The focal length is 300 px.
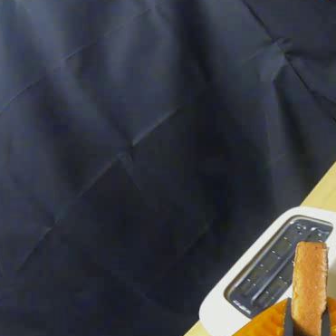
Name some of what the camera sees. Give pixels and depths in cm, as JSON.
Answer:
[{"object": "bread slice", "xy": [309, 286], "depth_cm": 11.4}]

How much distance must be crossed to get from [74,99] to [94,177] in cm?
27.6

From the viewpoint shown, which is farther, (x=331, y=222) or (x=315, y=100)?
(x=315, y=100)

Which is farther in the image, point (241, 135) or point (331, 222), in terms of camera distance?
point (241, 135)

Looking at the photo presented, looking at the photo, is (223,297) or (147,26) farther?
(147,26)

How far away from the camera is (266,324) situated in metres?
0.103

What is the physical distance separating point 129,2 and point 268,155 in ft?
2.770

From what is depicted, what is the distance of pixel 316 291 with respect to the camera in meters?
0.111

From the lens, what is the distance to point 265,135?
1021 mm

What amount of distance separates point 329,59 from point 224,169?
0.562 meters

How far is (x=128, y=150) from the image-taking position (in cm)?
92.2

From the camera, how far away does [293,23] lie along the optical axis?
832 millimetres

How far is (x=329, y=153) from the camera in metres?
0.997

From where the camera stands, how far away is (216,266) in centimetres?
97.1

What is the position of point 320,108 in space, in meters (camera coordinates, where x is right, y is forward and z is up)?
(0.539, 0.964, 0.262)

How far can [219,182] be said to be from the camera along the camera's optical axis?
38.85 inches

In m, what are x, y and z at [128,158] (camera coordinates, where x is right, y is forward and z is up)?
(-0.126, 0.921, 0.031)

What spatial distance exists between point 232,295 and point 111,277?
0.687 metres
